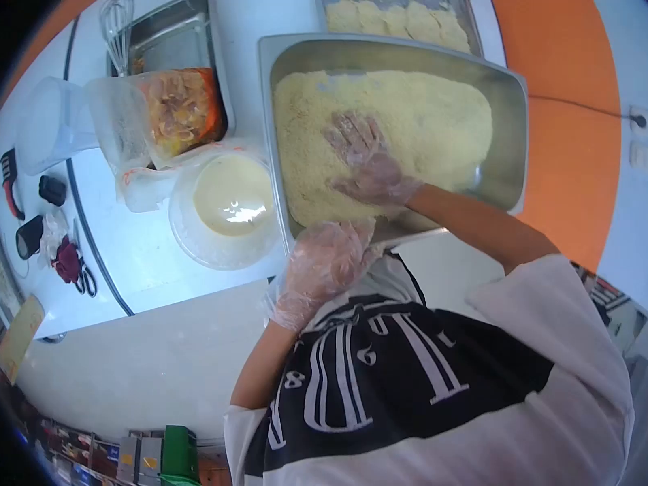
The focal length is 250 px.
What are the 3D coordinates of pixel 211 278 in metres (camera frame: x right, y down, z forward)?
(-0.237, 0.072, 0.481)

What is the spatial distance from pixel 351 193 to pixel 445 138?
0.23 metres

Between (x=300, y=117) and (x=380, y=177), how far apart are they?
177 millimetres

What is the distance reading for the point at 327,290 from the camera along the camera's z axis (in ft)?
1.09

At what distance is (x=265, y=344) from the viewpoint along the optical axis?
33.4 centimetres

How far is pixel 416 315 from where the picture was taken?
30.8 centimetres

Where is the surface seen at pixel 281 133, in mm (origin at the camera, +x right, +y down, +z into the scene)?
(-74, -179, 378)

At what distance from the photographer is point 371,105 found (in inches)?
16.00

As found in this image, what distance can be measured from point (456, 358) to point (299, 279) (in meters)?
0.22

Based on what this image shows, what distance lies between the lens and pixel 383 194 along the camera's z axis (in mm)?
424

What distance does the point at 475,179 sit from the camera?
522 millimetres

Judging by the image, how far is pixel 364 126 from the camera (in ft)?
1.33

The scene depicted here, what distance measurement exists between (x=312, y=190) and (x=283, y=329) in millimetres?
237

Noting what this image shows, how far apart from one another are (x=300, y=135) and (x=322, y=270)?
0.751 feet

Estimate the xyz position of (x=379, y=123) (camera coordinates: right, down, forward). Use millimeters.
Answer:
(99, -223, 416)

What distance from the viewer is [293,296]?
33.1 cm

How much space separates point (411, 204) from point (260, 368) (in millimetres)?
353

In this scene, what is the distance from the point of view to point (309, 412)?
0.20m
